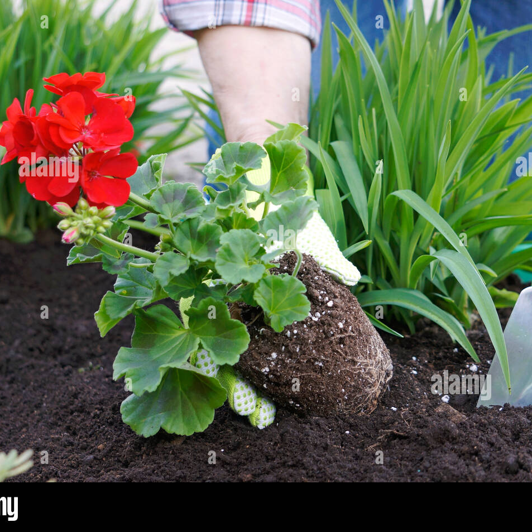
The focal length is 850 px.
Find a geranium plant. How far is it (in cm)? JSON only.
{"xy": [183, 249], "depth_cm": 56.8}
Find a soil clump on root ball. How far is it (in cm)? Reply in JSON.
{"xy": [318, 350], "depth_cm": 62.6}
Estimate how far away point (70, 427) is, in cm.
68.0
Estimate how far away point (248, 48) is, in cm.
76.0
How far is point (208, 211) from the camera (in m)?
0.586
